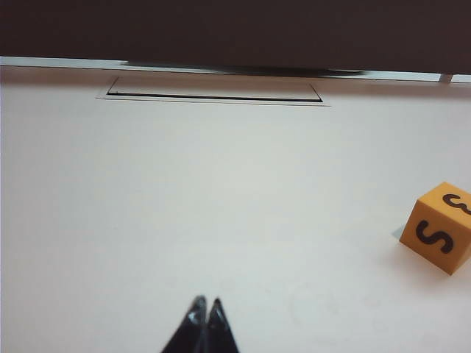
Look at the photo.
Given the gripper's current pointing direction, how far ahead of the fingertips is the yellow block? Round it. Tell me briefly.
That'd be 17cm.
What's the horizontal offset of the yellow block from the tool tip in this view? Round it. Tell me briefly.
Roughly 17cm right.
